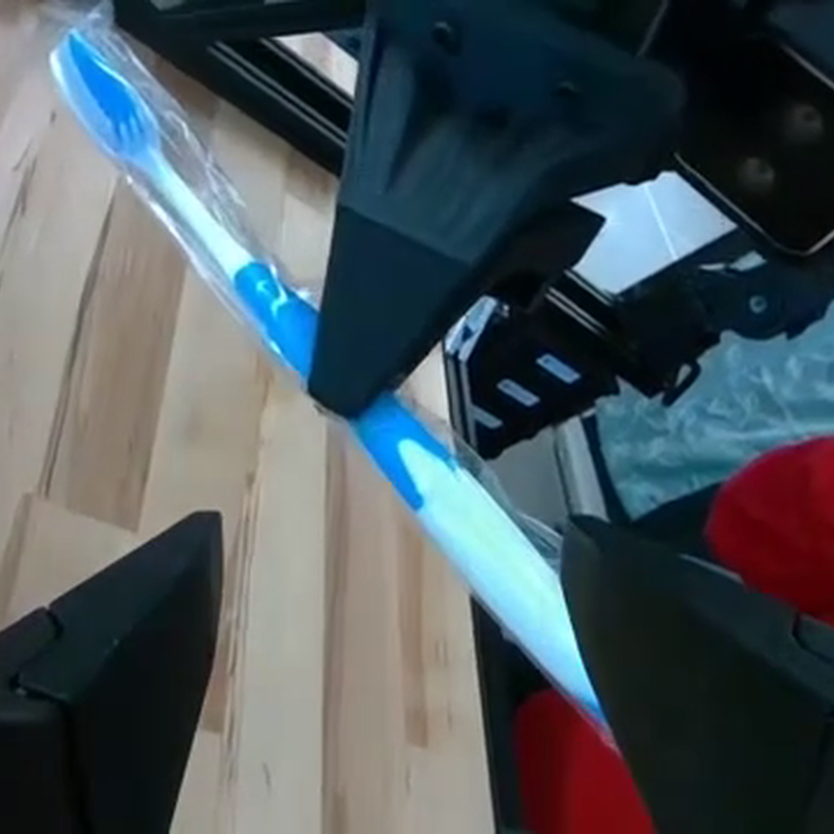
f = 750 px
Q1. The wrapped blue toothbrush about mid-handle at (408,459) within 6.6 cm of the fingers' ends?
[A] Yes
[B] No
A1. [A]

